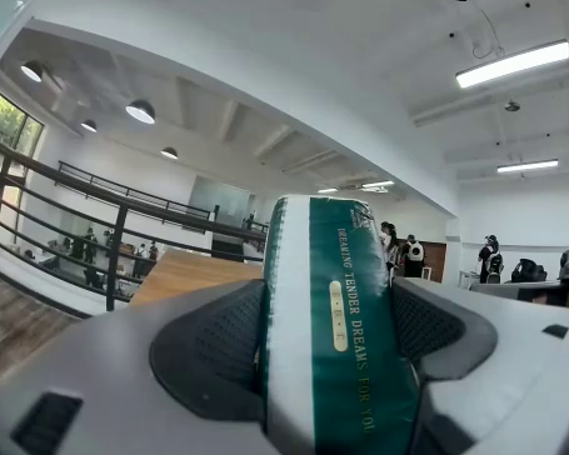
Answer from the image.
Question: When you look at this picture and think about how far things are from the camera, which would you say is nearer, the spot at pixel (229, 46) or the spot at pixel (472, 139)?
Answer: The spot at pixel (229, 46)

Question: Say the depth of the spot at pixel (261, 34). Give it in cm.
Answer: 136 centimetres

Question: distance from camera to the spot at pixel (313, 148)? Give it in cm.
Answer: 504 centimetres

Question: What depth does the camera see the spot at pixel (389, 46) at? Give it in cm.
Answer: 149 centimetres

